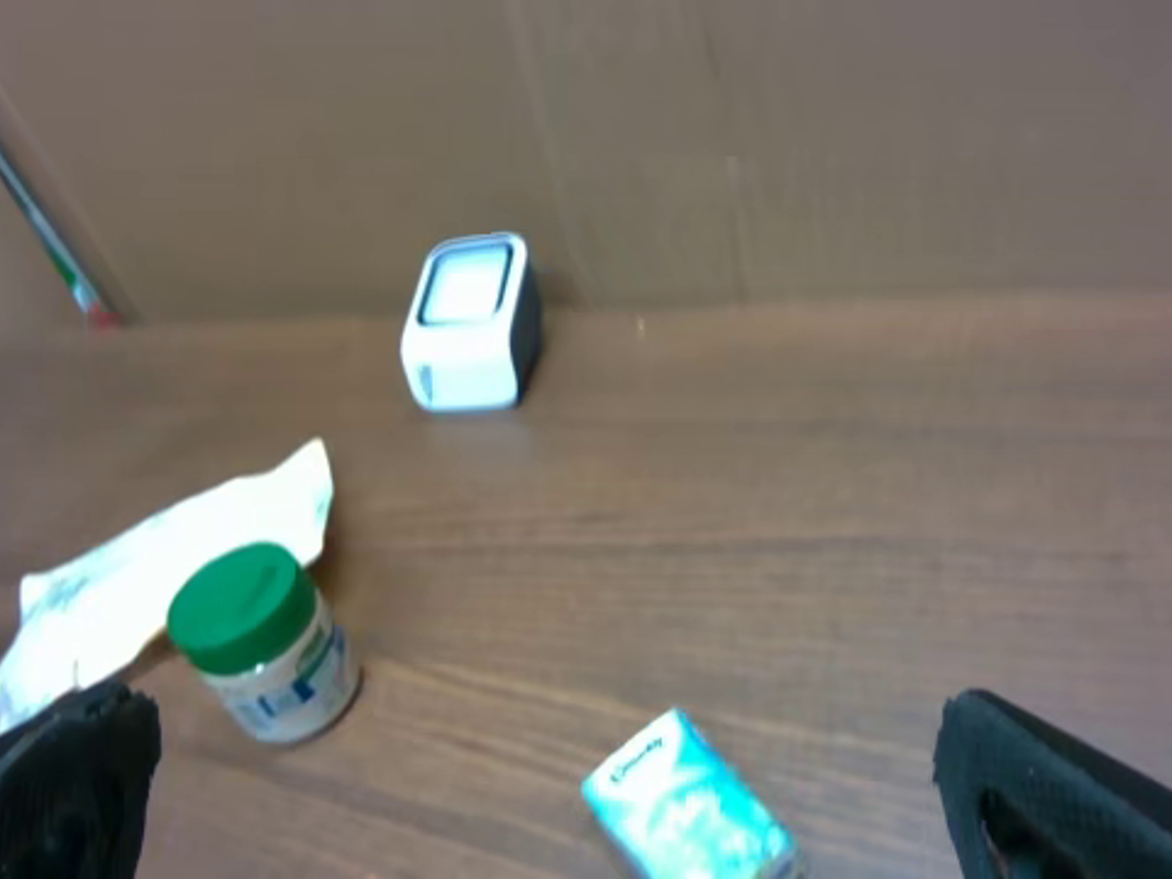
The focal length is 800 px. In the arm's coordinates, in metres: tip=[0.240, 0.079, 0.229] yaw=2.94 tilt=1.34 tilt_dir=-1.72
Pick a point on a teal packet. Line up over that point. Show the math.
Teal packet: pixel (684, 819)
Going straight down, the gripper lands: below the picture
Error right in the picture ≈ -0.004 m
Error up in the picture ≈ 0.091 m
Picture right, in the arm's axes = (cos(yaw), sin(yaw)) = (cos(2.94), sin(2.94)) = (-0.980, 0.200)
Picture up, in the arm's axes = (-sin(yaw), cos(yaw)) = (-0.200, -0.980)
Move = error right · picture right + error up · picture up = -0.004 · (-0.980, 0.200) + 0.091 · (-0.200, -0.980) = (-0.014, -0.090) m
New position = tip + move = (0.240, 0.079) + (-0.014, -0.090) = (0.226, -0.011) m
Length of the move = √((-0.014)² + (-0.090)²) = 0.091 m
Already lined up (within 0.02 m)? 0.091 ≥ 0.02, so no
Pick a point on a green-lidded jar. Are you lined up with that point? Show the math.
Green-lidded jar: pixel (257, 633)
Going straight down, the gripper lands: below the picture
Error right in the picture ≈ -0.183 m
Error up in the picture ≈ 0.174 m
Picture right, in the arm's axes = (cos(yaw), sin(yaw)) = (cos(2.94), sin(2.94)) = (-0.980, 0.200)
Picture up, in the arm's axes = (-sin(yaw), cos(yaw)) = (-0.200, -0.980)
Move = error right · picture right + error up · picture up = -0.183 · (-0.980, 0.200) + 0.174 · (-0.200, -0.980) = (0.145, -0.207) m
New position = tip + move = (0.240, 0.079) + (0.145, -0.207) = (0.385, -0.128) m
Length of the move = √(0.145² + (-0.207)²) = 0.253 m
Lined up (within 0.02 m)? 0.253 ≥ 0.02, so no
